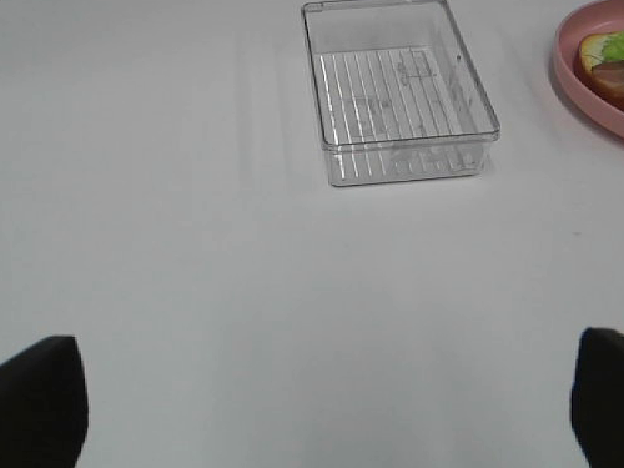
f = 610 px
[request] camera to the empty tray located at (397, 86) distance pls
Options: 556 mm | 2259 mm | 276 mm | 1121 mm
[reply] 556 mm
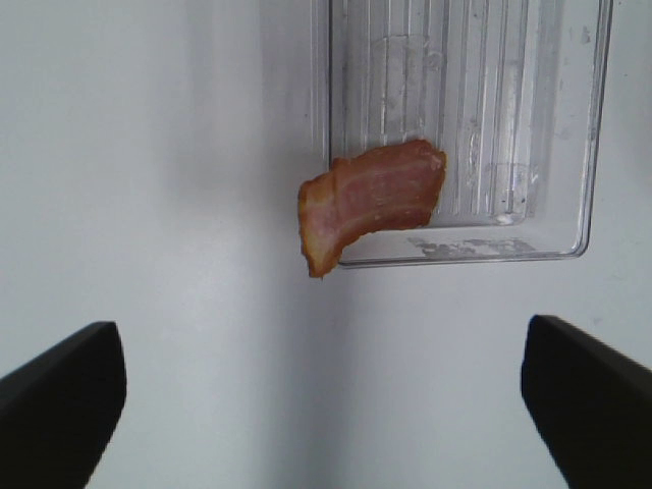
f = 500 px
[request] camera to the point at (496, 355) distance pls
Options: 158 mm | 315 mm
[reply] 315 mm
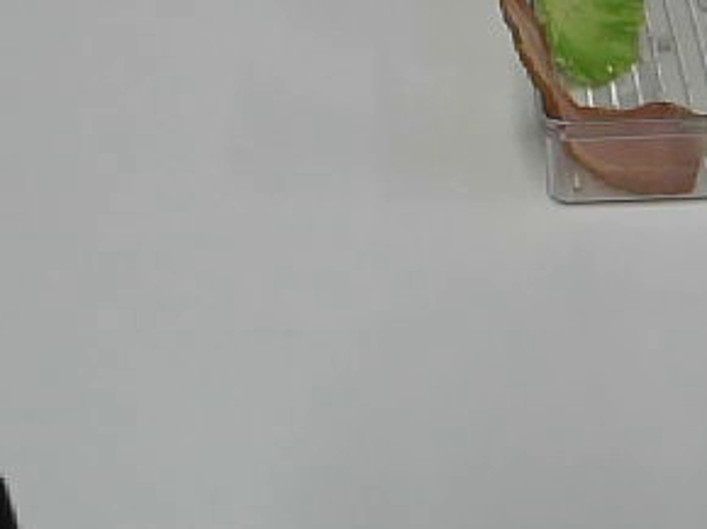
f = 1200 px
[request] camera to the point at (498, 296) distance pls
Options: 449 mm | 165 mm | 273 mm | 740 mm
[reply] 449 mm
